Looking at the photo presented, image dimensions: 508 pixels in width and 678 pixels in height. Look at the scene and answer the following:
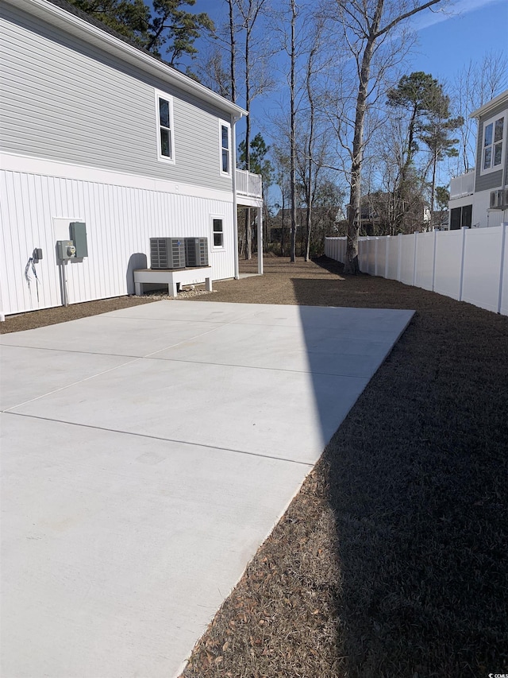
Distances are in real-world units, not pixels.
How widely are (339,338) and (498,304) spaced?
3628 mm

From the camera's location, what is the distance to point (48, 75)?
993 centimetres

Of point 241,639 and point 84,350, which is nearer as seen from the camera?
point 241,639

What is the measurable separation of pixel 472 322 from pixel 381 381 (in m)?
3.90

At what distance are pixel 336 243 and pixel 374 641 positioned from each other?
98.0 ft

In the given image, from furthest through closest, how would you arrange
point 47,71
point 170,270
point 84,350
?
point 170,270 → point 47,71 → point 84,350

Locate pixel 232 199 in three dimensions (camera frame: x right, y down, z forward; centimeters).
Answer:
(-78, -496, 1783)

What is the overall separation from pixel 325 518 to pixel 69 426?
2259 millimetres

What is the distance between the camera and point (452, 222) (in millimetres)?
24031

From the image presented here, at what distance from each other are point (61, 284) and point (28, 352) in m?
4.38

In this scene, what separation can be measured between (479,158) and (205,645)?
67.8 ft

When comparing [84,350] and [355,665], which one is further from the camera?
[84,350]

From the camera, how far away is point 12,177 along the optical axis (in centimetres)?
913

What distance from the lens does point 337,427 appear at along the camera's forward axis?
384 centimetres

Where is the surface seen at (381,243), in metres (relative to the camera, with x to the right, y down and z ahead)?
(4.54, -3.39, 17.80)

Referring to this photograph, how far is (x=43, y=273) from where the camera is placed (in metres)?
10.0

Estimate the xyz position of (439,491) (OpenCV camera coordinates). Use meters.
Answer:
(1.05, 0.86, 2.82)

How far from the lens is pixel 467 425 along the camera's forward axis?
3754 millimetres

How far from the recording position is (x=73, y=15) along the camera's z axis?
9.98 m

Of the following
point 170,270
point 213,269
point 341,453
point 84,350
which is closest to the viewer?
point 341,453

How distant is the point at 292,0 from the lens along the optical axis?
24.8m

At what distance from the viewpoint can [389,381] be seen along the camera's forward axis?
16.3 feet
